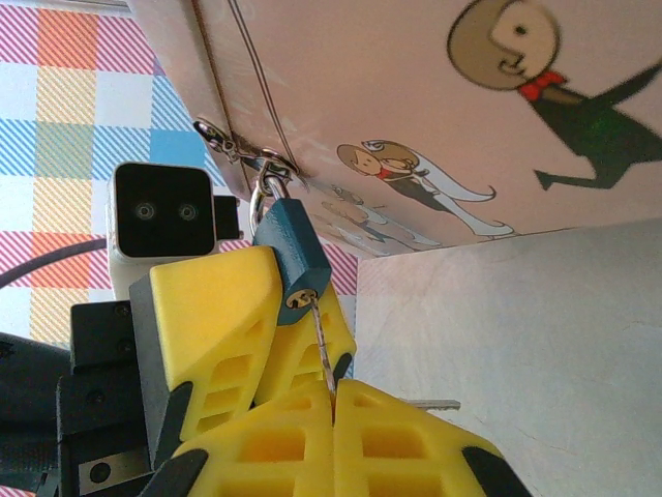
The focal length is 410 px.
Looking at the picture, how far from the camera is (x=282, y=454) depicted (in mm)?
73

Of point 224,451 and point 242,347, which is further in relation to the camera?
point 242,347

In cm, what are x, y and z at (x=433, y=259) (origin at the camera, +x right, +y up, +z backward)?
(8.7, -0.8, -32.9)

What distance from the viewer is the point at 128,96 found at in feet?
2.135

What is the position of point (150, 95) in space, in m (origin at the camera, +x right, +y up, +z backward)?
(-0.285, 0.250, -0.655)

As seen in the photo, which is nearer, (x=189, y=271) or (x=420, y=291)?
(x=189, y=271)

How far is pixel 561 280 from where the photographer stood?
183 mm

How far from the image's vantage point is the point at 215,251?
0.188 meters

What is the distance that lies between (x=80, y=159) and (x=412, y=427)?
0.725 m

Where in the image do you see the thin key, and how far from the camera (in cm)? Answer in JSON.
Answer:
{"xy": [321, 343], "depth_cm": 10.2}

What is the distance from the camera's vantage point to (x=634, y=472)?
143 millimetres

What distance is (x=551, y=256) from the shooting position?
0.190 meters

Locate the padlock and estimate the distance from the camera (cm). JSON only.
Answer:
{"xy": [296, 260], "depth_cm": 9.8}

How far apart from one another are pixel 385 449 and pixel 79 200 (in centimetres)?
71.0

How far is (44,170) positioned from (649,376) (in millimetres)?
767

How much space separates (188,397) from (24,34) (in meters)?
0.781

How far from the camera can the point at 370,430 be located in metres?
0.071

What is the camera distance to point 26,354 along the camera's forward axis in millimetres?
192

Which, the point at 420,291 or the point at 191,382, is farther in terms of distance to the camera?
the point at 420,291
